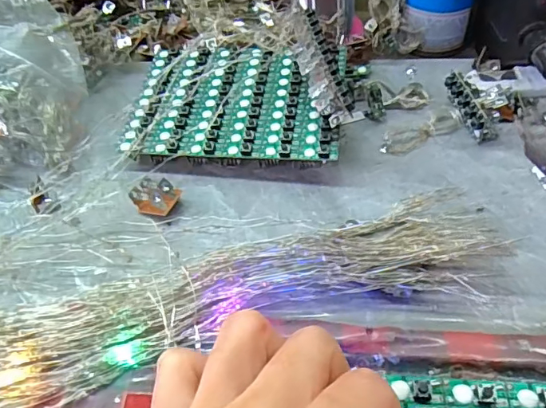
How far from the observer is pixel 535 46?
11.75 inches

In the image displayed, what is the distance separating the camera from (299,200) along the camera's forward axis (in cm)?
27.3

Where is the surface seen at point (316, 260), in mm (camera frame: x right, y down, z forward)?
(20, 26, 226)

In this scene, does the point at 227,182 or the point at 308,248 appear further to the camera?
the point at 227,182

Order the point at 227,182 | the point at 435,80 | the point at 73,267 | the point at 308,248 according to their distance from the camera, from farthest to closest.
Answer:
1. the point at 435,80
2. the point at 227,182
3. the point at 73,267
4. the point at 308,248

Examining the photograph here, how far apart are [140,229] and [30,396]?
0.314ft

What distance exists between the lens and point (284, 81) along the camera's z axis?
0.996 feet

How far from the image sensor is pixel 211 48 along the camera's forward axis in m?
0.331

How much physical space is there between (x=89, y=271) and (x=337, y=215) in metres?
0.134

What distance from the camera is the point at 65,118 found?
313mm

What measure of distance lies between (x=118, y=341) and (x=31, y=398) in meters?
0.042

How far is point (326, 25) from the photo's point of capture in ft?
1.087

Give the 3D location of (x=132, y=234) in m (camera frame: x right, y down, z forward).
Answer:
(-0.077, 0.017, 0.266)

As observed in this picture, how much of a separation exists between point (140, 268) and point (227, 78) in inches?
5.31

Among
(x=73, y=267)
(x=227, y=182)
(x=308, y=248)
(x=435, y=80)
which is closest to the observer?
(x=308, y=248)

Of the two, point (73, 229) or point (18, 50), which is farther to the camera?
point (18, 50)

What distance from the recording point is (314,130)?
27.7cm

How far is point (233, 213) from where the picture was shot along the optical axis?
27.0cm

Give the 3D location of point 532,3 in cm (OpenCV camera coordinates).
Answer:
(15.6, -12.1, 29.2)

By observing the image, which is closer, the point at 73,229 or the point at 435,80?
the point at 73,229

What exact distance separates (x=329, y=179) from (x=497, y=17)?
0.157m

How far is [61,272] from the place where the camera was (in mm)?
255

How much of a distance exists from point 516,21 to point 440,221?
0.151 metres
